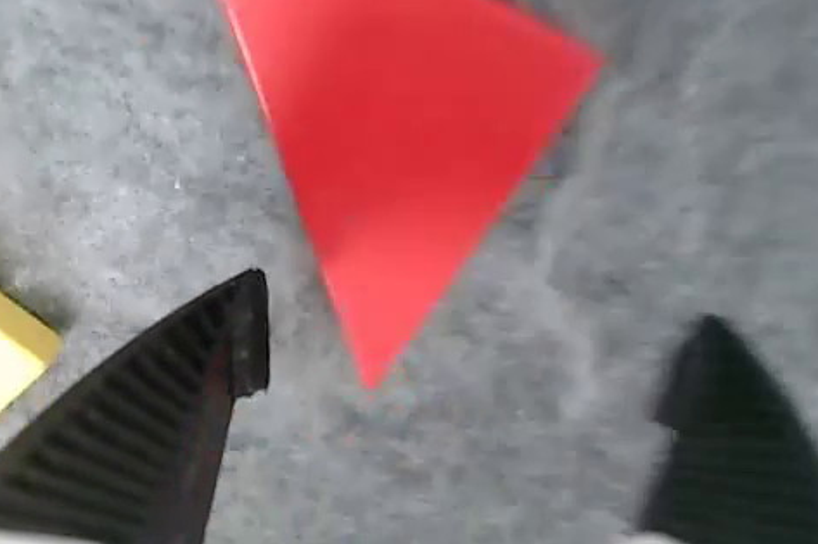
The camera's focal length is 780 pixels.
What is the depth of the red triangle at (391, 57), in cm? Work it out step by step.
Physical span ≈ 4.1 cm
Opposite edges: (262, 106), (519, 10)
Span in pixels = √((519 - 262)² + (106 - 10)²) = 274 px
Distance = focal length · physical span / span in pixels = 780 · 4.1 / 274 = 11.7 cm
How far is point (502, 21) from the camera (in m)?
0.113
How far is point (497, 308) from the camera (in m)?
0.141
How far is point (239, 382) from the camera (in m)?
0.113
